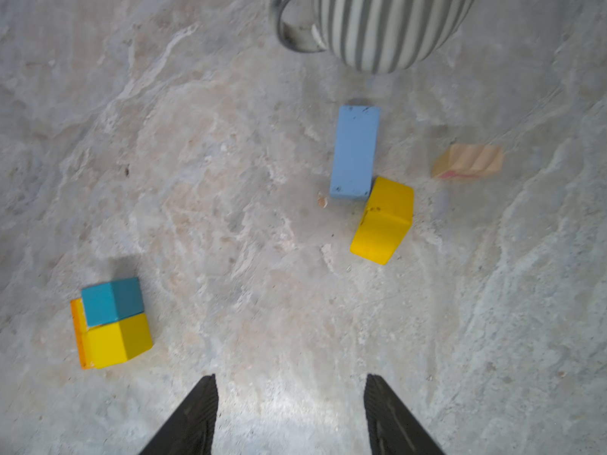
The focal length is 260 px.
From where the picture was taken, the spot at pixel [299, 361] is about 20.1 cm away.
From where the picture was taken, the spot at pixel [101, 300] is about 19.0 cm away.
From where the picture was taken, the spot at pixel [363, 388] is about 19.5 cm away.
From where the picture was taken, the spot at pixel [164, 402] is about 21.0 cm away.
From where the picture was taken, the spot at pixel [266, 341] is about 20.5 cm away.
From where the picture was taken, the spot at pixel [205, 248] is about 21.5 cm away.
